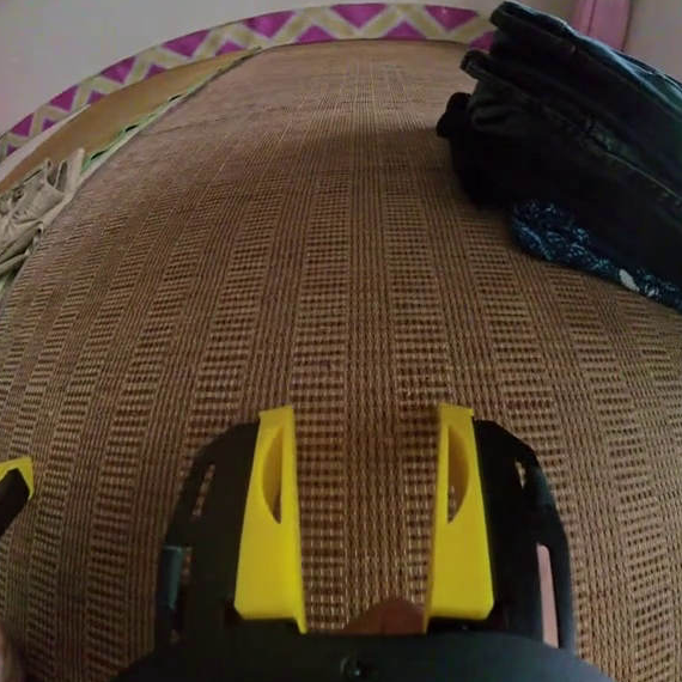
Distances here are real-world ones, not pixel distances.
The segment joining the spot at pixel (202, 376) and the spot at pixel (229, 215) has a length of 22 cm.
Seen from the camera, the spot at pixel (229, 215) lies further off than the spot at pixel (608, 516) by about 22 cm.
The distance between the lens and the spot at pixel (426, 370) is 24 cm.
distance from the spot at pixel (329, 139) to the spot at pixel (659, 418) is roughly 55 cm
